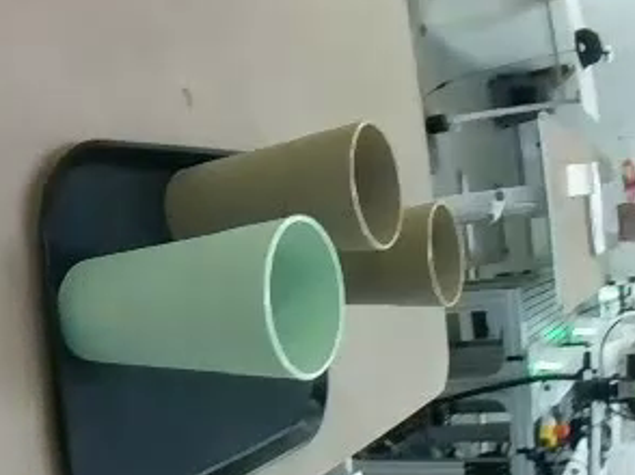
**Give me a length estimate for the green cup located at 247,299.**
Approximately 0.171 m

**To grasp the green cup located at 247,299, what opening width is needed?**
Approximately 0.071 m

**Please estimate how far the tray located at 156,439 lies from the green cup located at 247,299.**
Approximately 0.203 m

